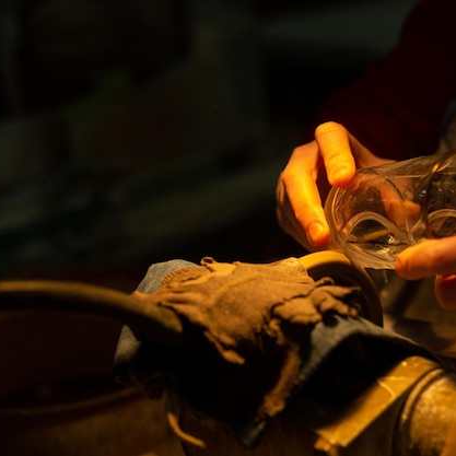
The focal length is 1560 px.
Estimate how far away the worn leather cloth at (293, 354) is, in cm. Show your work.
Opposite edges: (143, 277), (432, 359)
Actual size ~ 15.3 cm
Apparent size = sqrt((432 - 143)**2 + (359 - 277)**2) = 300 px
Distance from the camera = focal length * actual size / apparent size = 1560 * 15.3 / 300 = 79.6 cm
